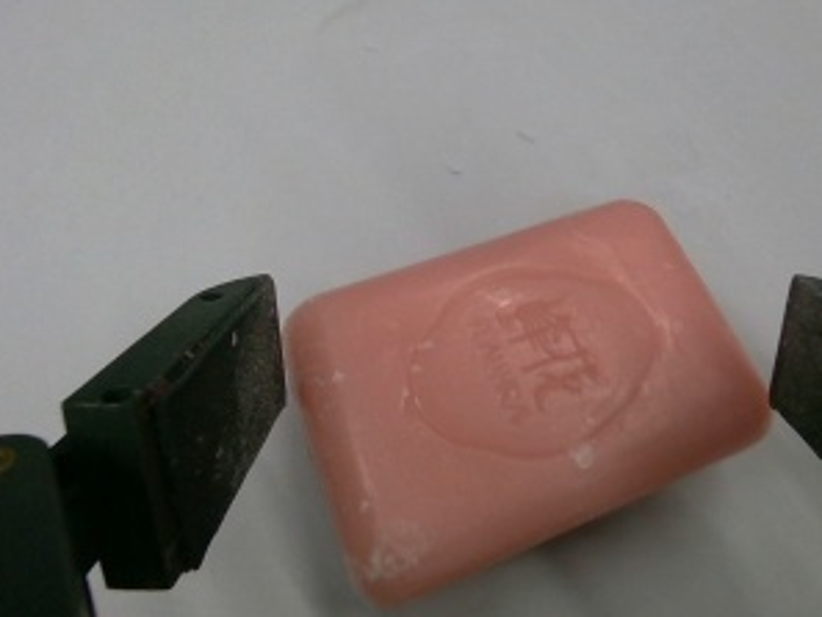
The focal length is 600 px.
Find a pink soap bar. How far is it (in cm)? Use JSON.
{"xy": [524, 377], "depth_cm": 8.9}
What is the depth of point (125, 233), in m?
0.141
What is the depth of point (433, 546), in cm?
9.2
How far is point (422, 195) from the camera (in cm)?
15.1
